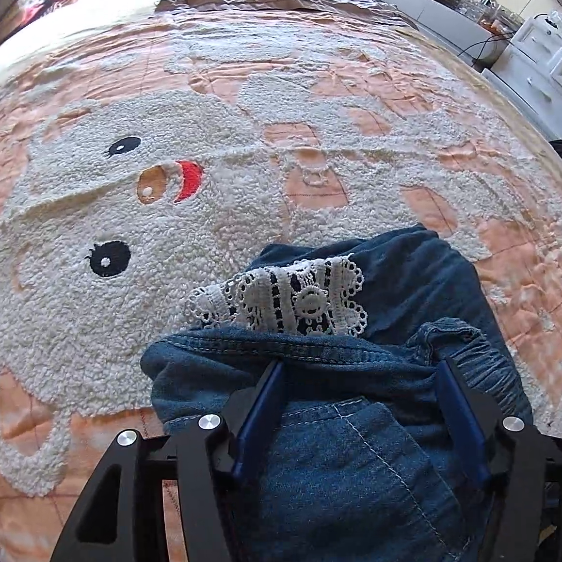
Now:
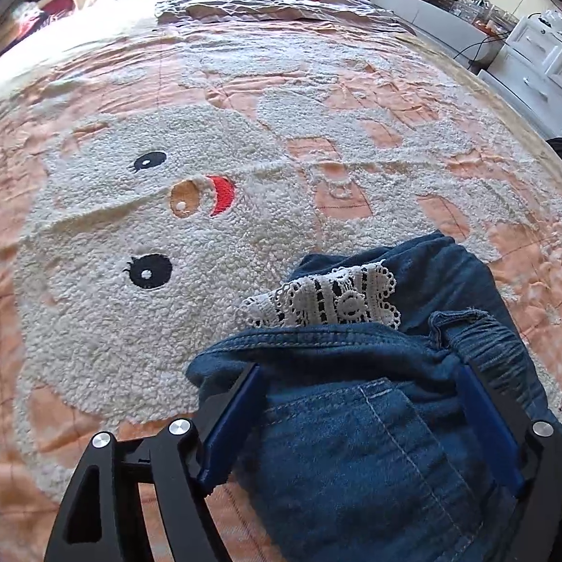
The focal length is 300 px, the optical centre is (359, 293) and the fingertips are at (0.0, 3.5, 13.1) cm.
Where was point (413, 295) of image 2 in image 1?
[384, 294]
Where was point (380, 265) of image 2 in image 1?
[347, 260]
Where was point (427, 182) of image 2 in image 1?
[413, 172]
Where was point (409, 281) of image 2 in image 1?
[380, 278]
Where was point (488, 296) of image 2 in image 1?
[471, 297]
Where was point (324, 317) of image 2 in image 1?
[279, 314]
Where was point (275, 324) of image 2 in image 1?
[225, 318]
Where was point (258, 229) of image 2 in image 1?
[219, 216]
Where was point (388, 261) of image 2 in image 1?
[357, 255]
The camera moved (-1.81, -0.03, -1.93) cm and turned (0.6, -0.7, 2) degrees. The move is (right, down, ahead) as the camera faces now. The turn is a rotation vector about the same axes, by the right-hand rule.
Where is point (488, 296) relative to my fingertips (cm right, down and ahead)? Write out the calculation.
Same point in image 1: (471, 297)
Lens distortion: too large to triangulate
Depth by eye ~ 19.3 cm
Right of the camera ~ 8.9 cm
Down from the camera ~ 0.2 cm
From the fingertips = (right, down, depth) - fingertips = (8.9, 0.2, 19.3) - (0.0, 3.5, 13.1) = (8.9, -3.3, 6.2) cm
Is that point where the fingertips would close? no
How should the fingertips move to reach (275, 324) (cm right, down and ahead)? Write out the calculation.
Same point in image 1: (225, 318)
Lens distortion: too large to triangulate
Depth by eye ~ 13.6 cm
Right of the camera = (x - centre x) * depth / focal length = (275 - 359) * 13.6 / 300 = -3.8 cm
Down from the camera = (y - centre y) * depth / focal length = (324 - 293) * 13.6 / 300 = 1.4 cm
From the fingertips = (right, down, depth) - fingertips = (-3.8, 1.4, 13.6) - (0.0, 3.5, 13.1) = (-3.8, -2.1, 0.5) cm
Is that point where the fingertips would close? maybe
